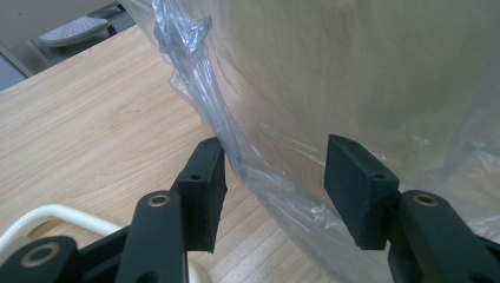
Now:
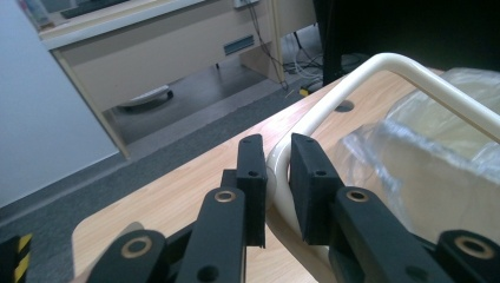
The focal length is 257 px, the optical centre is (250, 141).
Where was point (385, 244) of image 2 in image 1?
on the gripper
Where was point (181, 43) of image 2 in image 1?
out of view
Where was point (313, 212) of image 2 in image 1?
on the gripper
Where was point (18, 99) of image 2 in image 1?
out of view
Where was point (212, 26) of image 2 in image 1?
out of view
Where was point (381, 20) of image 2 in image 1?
out of view
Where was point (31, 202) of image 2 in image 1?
out of view
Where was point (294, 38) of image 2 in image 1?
out of view
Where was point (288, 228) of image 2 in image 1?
on the gripper
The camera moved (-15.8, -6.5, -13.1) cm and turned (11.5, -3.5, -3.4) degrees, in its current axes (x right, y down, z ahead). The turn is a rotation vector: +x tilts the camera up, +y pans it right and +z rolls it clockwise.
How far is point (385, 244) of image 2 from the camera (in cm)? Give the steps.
Match in image 1: it moves with the camera, so can't triangulate
Estimated depth ≈ 5.3 cm
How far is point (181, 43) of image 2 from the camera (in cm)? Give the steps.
Match in image 1: out of view, so can't triangulate
Estimated depth ≈ 137.8 cm
